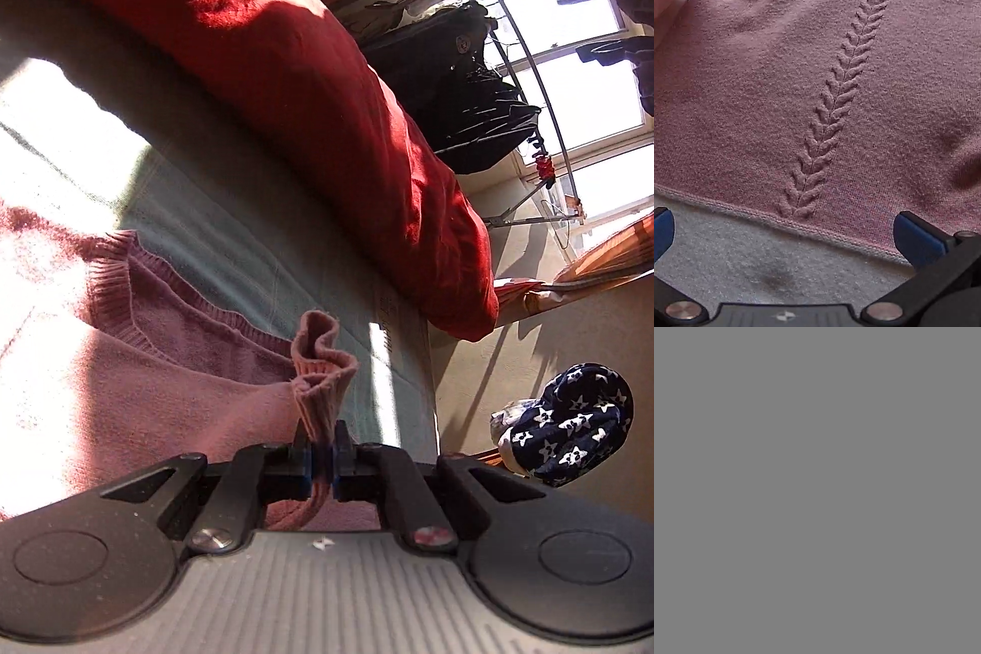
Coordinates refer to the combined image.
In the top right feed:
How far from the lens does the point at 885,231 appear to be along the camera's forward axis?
0.18m

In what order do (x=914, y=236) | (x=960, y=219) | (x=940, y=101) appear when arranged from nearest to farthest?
1. (x=914, y=236)
2. (x=960, y=219)
3. (x=940, y=101)

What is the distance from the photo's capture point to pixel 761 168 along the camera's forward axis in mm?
202

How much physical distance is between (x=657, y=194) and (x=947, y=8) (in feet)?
0.81

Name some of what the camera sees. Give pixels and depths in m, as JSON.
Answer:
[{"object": "pink sweater", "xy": [842, 74], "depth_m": 0.216}]

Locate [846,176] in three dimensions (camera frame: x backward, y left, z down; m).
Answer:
(-0.191, -0.016, 0.007)

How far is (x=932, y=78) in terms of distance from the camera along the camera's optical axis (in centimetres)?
20.2

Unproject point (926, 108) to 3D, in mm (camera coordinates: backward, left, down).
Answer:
(-195, -66, -31)

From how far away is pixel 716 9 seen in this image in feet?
0.89

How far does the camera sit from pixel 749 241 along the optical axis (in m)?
0.19

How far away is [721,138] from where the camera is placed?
212 mm

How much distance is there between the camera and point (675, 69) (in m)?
0.25

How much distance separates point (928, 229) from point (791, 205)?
9.3 cm

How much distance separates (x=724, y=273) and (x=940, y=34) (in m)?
0.21

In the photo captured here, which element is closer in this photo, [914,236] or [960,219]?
[914,236]

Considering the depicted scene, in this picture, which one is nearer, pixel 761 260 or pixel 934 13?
pixel 761 260

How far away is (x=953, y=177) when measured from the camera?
0.18 m

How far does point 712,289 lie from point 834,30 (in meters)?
0.19
